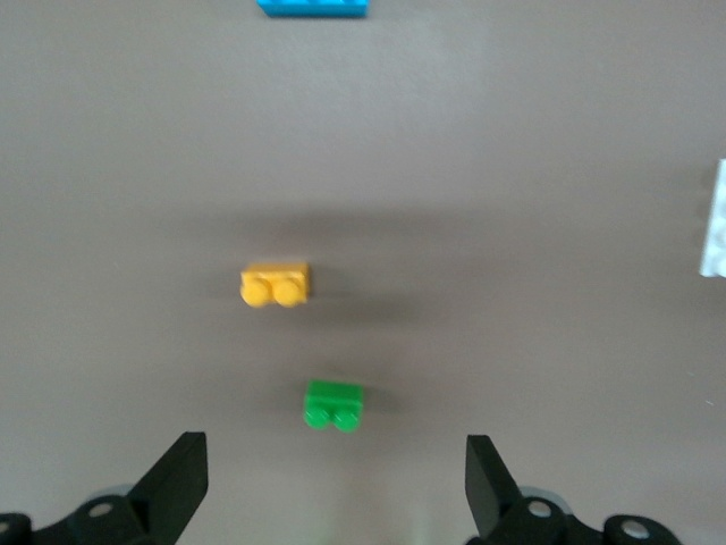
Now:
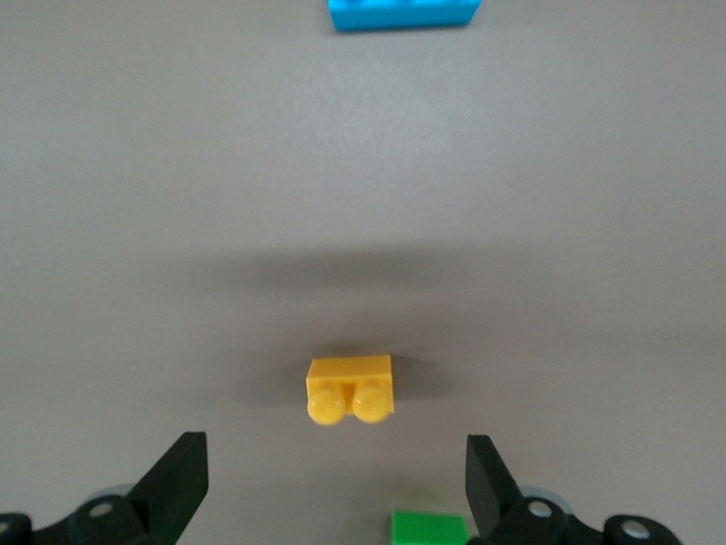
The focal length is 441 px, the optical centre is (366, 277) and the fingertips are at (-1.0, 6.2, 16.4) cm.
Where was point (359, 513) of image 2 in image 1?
[283, 380]
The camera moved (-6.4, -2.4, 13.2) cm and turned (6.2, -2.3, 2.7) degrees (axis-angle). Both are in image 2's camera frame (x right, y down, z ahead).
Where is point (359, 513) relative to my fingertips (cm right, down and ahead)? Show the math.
Same point in image 1: (283, 380)
Lens distortion: small
Corrected for the turn = (283, 380) rotated by (-6.2, 2.3, -2.7) degrees = (305, 434)
Shift in y = 434 − 513 = -79 px
Pixels from centre = 434 − 277 = 157 px
Depth = (focal length × move down − pixels from centre × move ahead) ÷ shift = (441 × (-2.4) − 157 × 13.2) ÷ (-79) = (-1058.4 − 2072.4) ÷ (-79) = -3130.8 ÷ (-79) = 39.6 cm
Right of the camera ≈ -0.7 cm
Down from the camera ≈ 21.4 cm
From the fingertips = (right, down, depth) − fingertips = (-0.7, 21.4, 39.6) − (-1.0, 6.2, 16.4) = (0.3, 15.2, 23.2) cm
Would closing now pinch that exact spot? no
